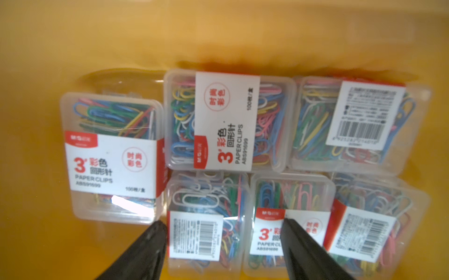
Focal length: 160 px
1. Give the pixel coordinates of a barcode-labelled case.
(194, 237)
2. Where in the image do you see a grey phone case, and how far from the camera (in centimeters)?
can't see any grey phone case
